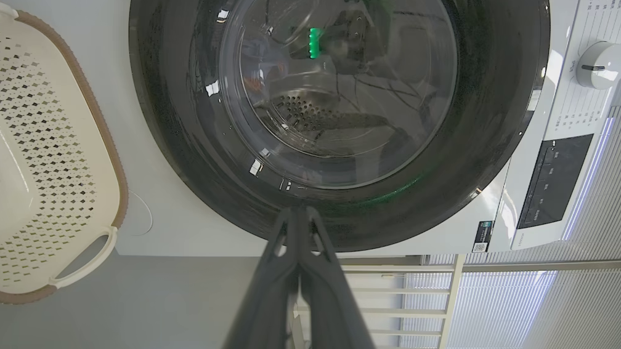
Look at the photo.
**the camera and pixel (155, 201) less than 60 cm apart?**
yes

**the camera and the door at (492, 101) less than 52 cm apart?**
yes

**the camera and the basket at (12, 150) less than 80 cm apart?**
yes

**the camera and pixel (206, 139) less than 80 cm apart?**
yes

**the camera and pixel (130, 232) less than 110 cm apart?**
yes

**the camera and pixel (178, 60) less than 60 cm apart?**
yes

